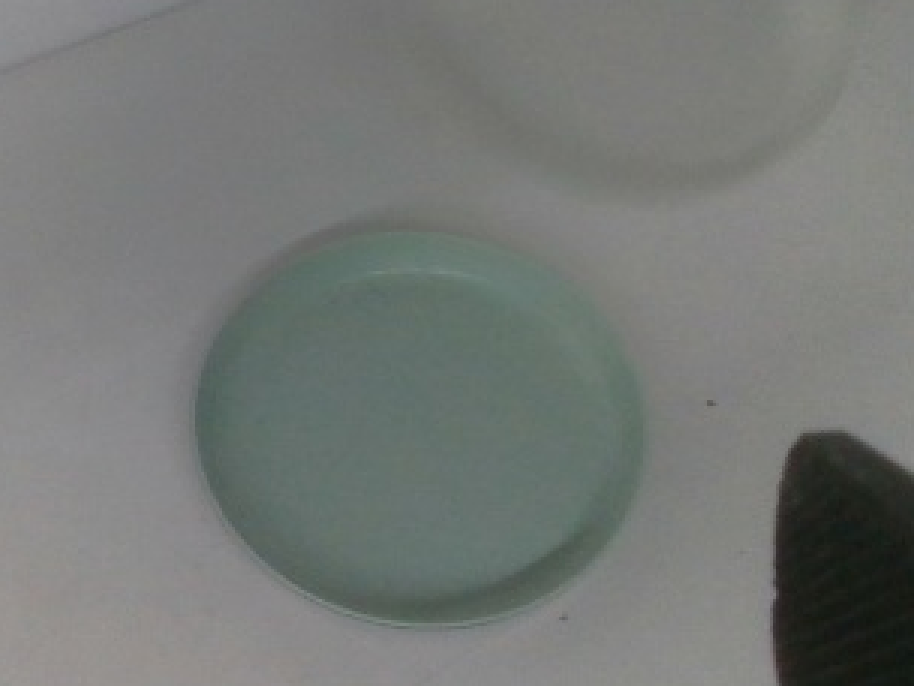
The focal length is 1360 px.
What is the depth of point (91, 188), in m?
0.675
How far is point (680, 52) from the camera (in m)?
0.740
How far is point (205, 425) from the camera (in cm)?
57.6
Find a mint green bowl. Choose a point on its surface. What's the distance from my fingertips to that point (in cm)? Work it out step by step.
Where the fingertips would meet: at (363, 551), depth ≈ 11.9 cm
Mint green bowl: at (416, 389), depth ≈ 59.5 cm
Forward = object depth - fingertip depth = 59.5 - 11.9 = 47.6 cm
Right of the fingertips ≈ 3.9 cm
Down from the fingertips ≈ 5.3 cm
Distance = sqrt(forward^2 + right^2 + down^2) = sqrt(47.6^2 + 3.9^2 + 5.3^2) = 48.1 cm
